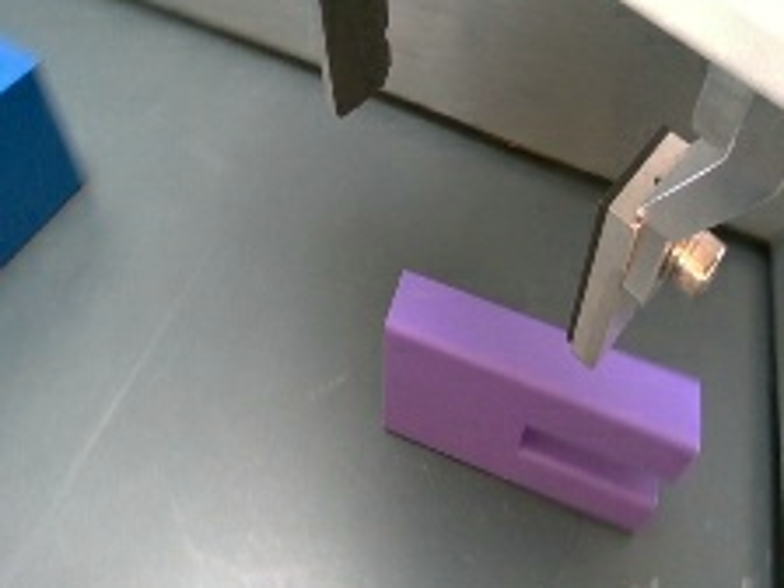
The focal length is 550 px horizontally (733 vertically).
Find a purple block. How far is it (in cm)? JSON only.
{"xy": [502, 393], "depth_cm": 17.4}
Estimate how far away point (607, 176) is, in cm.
28.2
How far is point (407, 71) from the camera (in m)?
0.296
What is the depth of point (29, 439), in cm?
19.8
